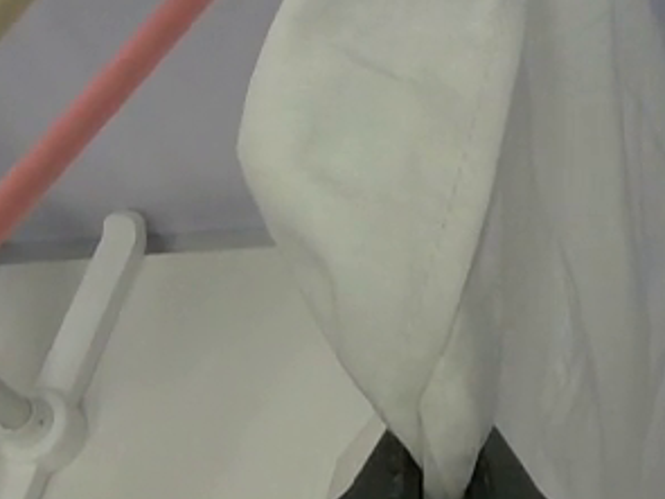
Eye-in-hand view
the spot at pixel <388, 488> observed depth: 10.8 cm
additional distance the spot at pixel <95, 62> beyond the spot at pixel <424, 93>: 46.1 cm
the spot at pixel <330, 46> depth from viewpoint: 13.3 cm
